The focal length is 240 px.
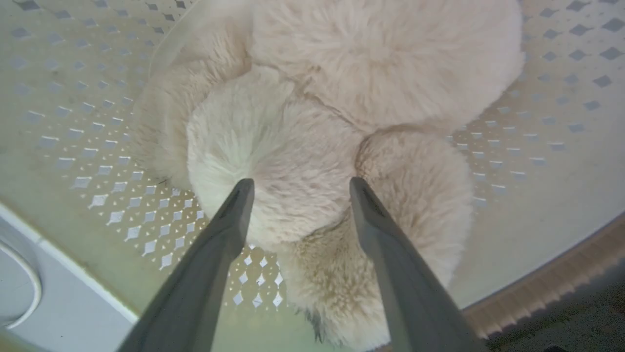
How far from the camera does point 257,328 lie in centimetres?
13.7

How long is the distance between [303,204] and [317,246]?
0.022 meters

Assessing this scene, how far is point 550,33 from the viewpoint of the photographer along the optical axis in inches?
5.11

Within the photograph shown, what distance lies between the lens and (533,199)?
0.396 ft

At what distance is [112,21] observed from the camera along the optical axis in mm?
134

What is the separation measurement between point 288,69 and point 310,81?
0.012 meters

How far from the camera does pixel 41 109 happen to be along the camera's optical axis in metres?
0.110

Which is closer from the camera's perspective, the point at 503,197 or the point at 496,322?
the point at 496,322

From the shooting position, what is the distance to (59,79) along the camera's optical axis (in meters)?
0.118

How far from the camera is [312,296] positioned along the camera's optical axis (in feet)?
0.366

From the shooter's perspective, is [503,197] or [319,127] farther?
[503,197]

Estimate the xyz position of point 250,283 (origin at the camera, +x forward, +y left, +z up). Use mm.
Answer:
(163, 40, -78)

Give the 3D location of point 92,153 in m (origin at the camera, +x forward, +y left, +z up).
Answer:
(0.132, 0.123, 0.010)

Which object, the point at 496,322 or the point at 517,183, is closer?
the point at 496,322

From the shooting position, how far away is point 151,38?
0.545ft

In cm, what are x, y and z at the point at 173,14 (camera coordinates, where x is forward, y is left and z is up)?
(16.5, 9.6, 11.1)

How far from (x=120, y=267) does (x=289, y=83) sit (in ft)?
0.407

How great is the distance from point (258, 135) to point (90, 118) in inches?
4.27

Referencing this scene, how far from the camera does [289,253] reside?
0.121 meters

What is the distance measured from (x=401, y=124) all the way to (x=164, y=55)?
18.5 centimetres

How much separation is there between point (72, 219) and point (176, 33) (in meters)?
0.145
